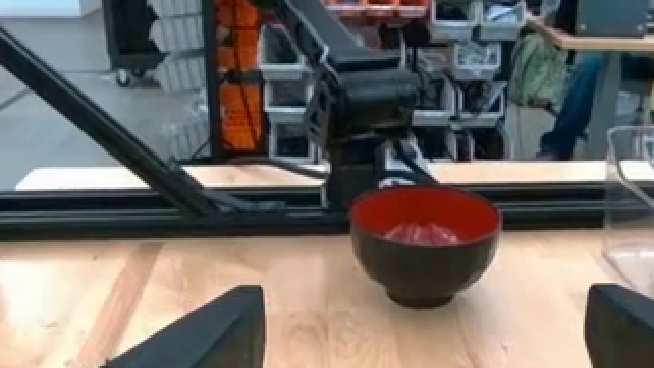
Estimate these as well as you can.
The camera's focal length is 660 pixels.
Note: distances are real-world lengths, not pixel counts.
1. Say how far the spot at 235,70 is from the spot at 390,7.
About 77.1 cm apart.
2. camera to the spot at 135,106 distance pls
It's about 346.8 cm away.
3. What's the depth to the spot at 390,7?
Estimated at 220.0 cm.
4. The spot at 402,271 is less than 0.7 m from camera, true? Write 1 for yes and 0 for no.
1
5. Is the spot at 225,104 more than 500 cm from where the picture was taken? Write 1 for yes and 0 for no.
0
